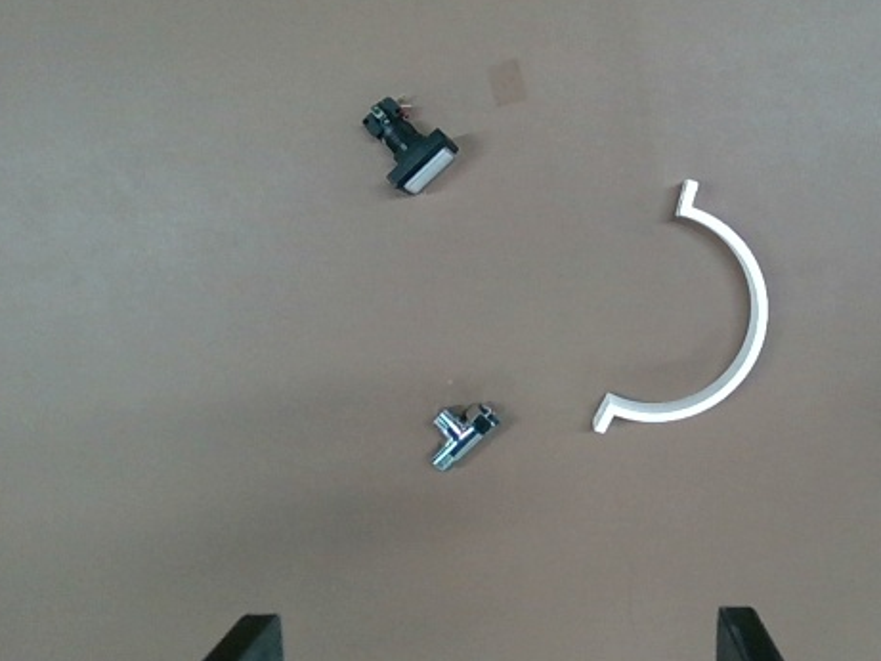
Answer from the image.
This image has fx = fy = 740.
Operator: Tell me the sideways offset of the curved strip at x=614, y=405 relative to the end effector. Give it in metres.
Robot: It comes to 0.057 metres right.
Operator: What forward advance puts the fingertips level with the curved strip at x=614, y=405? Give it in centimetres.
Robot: 39.0 centimetres along the approach axis.
